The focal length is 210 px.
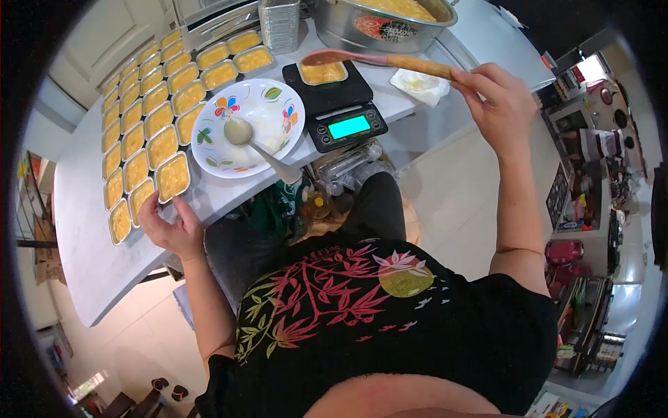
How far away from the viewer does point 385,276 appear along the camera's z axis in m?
0.227

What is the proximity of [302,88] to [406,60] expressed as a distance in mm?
191

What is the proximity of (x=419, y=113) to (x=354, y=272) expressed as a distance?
1.890 ft

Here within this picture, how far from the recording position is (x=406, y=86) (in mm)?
366

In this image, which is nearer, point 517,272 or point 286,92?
point 517,272

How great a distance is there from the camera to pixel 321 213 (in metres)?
0.875

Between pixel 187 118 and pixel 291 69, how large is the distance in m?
0.207

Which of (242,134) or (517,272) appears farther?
(242,134)

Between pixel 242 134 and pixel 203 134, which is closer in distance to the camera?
pixel 203 134

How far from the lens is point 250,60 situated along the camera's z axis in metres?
0.312

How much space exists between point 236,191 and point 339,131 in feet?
0.613

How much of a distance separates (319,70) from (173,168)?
0.292m

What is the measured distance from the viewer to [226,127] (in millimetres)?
295

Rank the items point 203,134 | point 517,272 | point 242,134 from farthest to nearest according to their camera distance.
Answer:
point 242,134 → point 203,134 → point 517,272

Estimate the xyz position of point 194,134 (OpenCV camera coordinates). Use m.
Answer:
(-0.224, -0.125, 0.250)

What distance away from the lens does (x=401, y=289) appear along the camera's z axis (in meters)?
0.209

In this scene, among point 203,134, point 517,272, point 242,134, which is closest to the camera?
point 517,272

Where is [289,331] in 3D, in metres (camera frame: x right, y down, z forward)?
(-0.053, 0.117, 0.192)

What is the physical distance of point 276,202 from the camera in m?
0.824

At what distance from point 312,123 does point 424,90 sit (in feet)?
0.794

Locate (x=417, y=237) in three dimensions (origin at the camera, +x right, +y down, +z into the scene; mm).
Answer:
(418, 111, 1132)

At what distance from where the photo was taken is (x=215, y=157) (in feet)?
0.874

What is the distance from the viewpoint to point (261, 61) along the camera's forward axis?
0.317 meters
